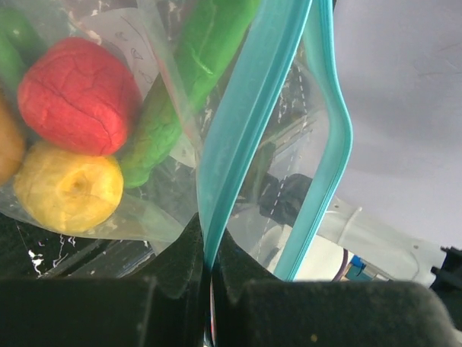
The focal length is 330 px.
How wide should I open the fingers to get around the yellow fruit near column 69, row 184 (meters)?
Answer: 0.07 meters
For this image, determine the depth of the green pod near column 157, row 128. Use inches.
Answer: 9 inches
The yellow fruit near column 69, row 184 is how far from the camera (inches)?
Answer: 9 inches
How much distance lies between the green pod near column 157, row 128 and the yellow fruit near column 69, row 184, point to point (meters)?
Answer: 0.07 meters
